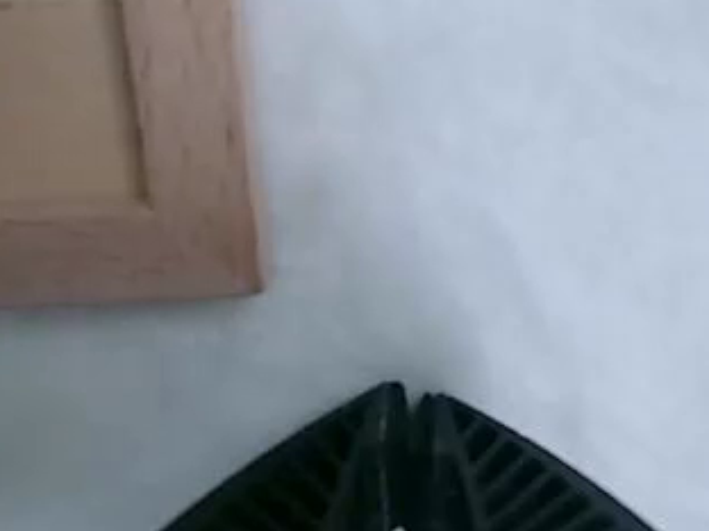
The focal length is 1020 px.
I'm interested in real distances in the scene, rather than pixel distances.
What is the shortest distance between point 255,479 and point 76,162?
0.127 feet

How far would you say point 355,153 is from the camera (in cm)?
11.6

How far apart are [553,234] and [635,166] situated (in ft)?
0.040

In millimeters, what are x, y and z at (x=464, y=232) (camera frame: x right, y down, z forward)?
(13, -4, 118)

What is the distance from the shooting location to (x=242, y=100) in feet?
0.343

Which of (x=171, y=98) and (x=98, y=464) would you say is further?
(x=98, y=464)

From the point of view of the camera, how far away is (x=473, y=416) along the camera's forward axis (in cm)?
11.6

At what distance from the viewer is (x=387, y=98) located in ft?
0.375

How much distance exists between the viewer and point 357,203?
0.387 feet

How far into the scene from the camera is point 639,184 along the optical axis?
0.377ft

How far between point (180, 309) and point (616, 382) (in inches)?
2.08

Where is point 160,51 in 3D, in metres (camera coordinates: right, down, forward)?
(-0.019, -0.021, 0.104)

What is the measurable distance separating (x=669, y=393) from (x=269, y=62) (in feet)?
0.202

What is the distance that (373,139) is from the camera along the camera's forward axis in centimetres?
11.6

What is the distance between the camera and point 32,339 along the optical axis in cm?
12.5

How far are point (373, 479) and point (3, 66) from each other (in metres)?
0.058

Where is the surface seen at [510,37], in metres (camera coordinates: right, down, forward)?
(0.017, -0.025, 0.111)

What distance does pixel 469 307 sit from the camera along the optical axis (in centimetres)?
12.1
